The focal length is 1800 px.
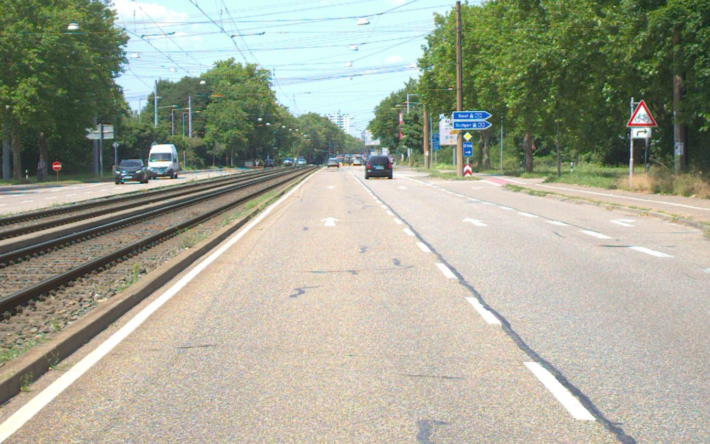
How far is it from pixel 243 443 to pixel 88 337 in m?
4.88

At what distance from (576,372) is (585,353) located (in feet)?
4.40

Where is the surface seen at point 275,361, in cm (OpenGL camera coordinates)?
(-62, -108, -1411)

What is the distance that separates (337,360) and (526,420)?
11.4ft

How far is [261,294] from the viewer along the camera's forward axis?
20.9 m

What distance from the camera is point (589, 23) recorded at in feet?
230

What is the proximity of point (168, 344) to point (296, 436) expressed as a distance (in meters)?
5.28

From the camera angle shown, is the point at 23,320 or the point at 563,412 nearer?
the point at 563,412

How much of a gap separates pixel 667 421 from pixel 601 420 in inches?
17.1

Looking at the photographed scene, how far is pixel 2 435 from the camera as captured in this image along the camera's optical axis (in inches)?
404

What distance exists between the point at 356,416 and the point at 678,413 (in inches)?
80.5

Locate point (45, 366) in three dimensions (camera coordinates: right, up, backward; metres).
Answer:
(-2.18, -1.01, -12.72)

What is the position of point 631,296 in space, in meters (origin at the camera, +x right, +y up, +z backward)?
(3.15, -0.84, -20.52)

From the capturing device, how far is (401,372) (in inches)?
527

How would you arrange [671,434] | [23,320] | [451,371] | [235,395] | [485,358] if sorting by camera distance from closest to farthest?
[671,434], [235,395], [451,371], [485,358], [23,320]

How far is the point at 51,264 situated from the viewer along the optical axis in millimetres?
26674

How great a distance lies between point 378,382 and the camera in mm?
12802

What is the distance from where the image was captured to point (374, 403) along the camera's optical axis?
11708mm

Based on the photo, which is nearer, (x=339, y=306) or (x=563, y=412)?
(x=563, y=412)

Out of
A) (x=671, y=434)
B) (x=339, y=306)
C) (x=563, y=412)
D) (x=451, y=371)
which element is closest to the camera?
(x=671, y=434)

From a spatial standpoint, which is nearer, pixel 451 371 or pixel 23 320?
pixel 451 371

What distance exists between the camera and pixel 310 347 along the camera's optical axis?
15128 millimetres

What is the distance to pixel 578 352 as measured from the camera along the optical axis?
586 inches
